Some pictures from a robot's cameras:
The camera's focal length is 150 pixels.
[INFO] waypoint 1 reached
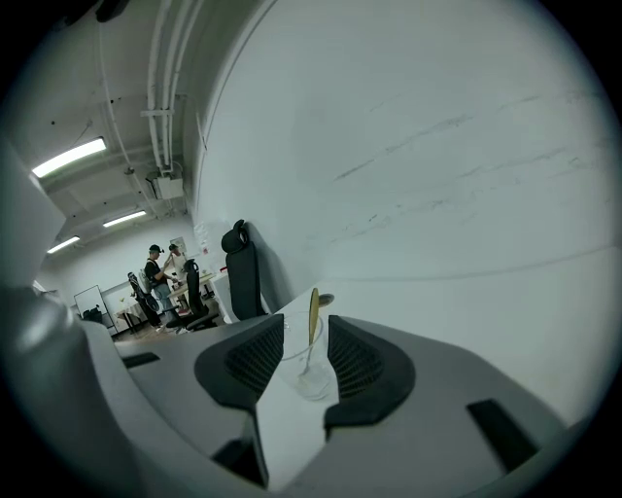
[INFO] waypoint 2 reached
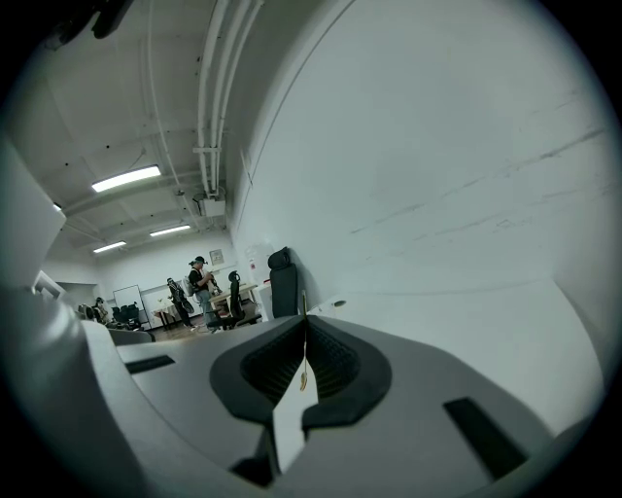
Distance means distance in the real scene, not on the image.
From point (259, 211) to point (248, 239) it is 112.7 cm.
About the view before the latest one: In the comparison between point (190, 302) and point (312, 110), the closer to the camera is point (312, 110).
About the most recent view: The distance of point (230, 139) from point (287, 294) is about 286.3 cm.
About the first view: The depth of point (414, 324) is 19.8 cm.
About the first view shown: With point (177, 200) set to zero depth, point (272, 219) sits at -273.3 cm.
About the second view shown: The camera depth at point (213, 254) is 463.3 cm.
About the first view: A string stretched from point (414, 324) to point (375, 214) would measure 25.6 cm.
